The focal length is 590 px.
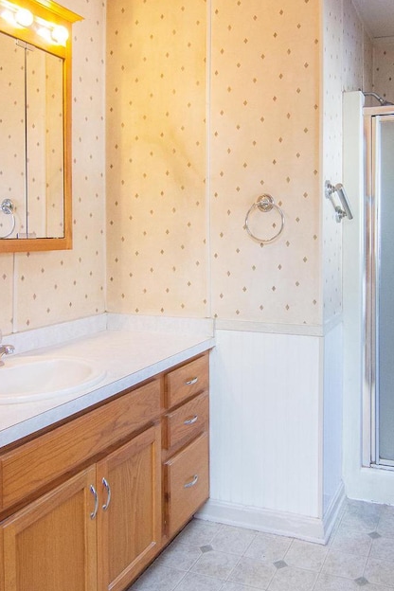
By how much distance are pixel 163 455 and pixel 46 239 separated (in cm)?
94

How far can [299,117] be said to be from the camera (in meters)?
2.36

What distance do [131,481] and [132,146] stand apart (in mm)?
1485

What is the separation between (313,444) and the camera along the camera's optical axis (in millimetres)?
2456

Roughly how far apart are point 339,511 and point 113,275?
4.98 feet

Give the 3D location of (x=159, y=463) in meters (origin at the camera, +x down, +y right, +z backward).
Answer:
(0.61, -0.13, -2.18)

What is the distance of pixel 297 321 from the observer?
2433mm

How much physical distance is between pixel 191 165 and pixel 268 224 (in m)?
0.44

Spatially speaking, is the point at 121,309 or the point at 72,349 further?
the point at 121,309

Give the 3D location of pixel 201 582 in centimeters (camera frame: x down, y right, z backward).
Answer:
(105, 2, -219)

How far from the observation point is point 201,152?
256cm

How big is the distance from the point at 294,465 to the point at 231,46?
5.92ft

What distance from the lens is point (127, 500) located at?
1991 millimetres

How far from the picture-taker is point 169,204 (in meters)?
2.64

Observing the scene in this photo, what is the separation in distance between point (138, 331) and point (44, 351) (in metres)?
0.51

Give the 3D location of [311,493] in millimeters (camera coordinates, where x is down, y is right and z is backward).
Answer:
(833, 481, -2466)

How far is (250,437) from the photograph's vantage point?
2574mm

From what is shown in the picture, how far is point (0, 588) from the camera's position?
4.78ft

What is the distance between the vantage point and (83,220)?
2649mm

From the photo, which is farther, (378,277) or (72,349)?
(378,277)
